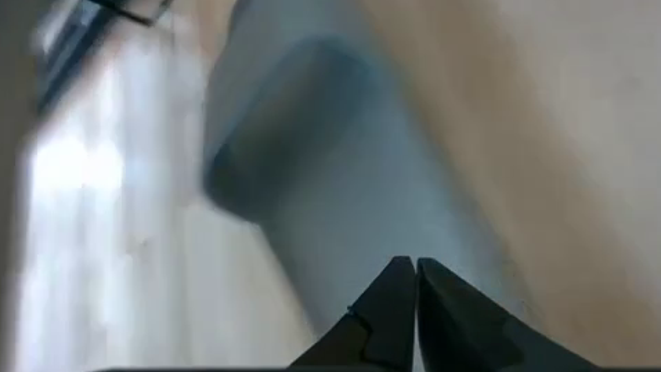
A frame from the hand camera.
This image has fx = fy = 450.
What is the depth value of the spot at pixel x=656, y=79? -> about 4.9 inches
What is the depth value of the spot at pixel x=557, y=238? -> about 5.3 inches
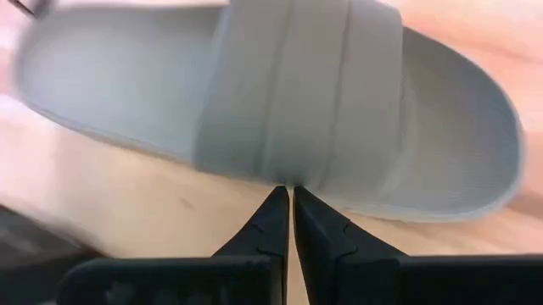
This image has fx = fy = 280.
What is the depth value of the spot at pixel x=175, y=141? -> about 6.2 inches
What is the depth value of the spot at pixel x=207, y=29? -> about 6.9 inches
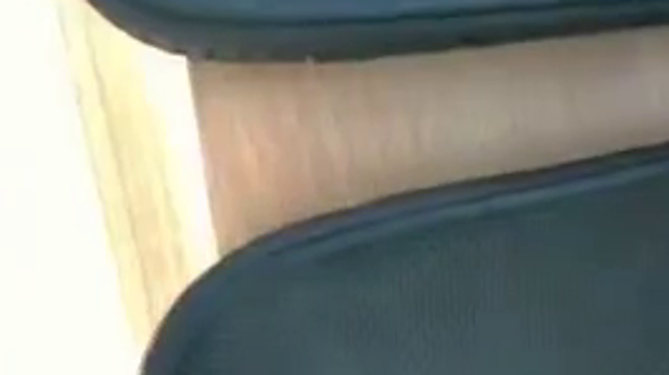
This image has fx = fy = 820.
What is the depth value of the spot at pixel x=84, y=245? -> about 11.2 inches
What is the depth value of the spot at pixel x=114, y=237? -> about 11.2 inches
